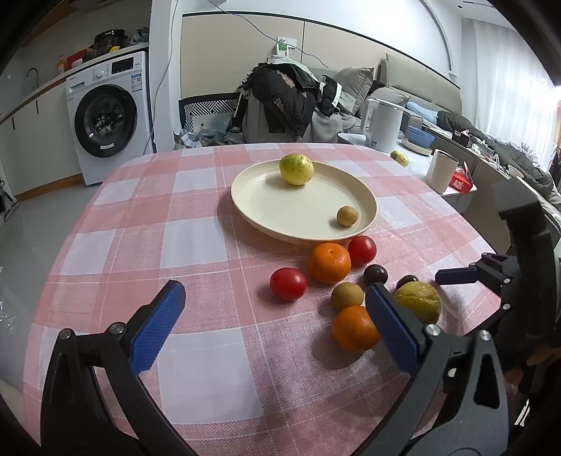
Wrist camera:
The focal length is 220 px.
Which horizontal direction in the camera image points from the yellow-green fruit @ 296,169 toward the large wrinkled yellow fruit @ 419,302: right or left? Answer in JSON.
=> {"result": "right"}
Suppose the arm on whichever side of the frame is closer handles the cup @ 442,172. Is that the right-side arm? Answer in JSON.
=> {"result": "yes"}
Which way, right or left, should you tell someone standing behind the camera and facing the same way to turn so the washing machine @ 105,116 is straight ahead? Answer in JSON.
=> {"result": "left"}
Scrolling through this picture from its lower end, which of the white kettle @ 384,125 or the large wrinkled yellow fruit @ 419,302 do you come across first? Answer in JSON.
=> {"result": "the large wrinkled yellow fruit"}
After mirroring the image horizontally, which of the two has the smaller x coordinate, the yellow-green fruit @ 296,169 or the white kettle @ 384,125? Answer in JSON.
=> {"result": "the white kettle"}
Suppose the image were accidentally flipped horizontally. Would the small brown fruit @ 347,216 then show up to the right or left of the cup @ 442,172? Answer in JSON.
=> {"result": "right"}
